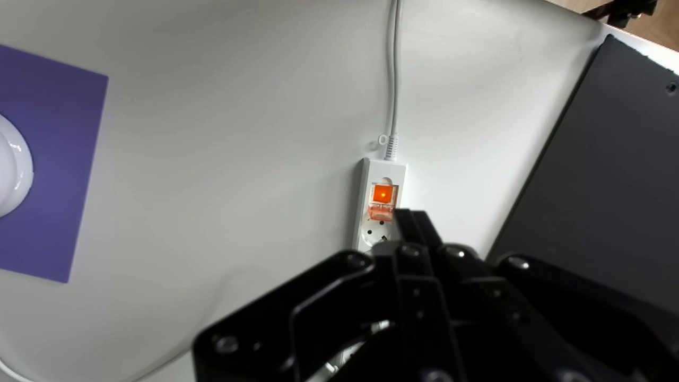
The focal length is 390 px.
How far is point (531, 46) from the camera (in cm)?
47.7
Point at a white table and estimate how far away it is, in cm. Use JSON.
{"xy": [228, 132], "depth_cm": 46.3}
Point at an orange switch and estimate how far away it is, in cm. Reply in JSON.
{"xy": [382, 194], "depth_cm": 46.4}
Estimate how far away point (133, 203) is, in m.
0.467
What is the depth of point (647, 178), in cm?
51.5
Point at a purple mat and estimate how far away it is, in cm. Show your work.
Location: (63, 170)
Endpoints: (13, 271), (55, 60)
Size in the image = sqrt((55 - 13)^2 + (271 - 60)^2) = 215 px
Actual size ≈ 25.6 cm
Distance = focal length * actual size / size in the image = 390 * 25.6 / 215 = 46.4 cm
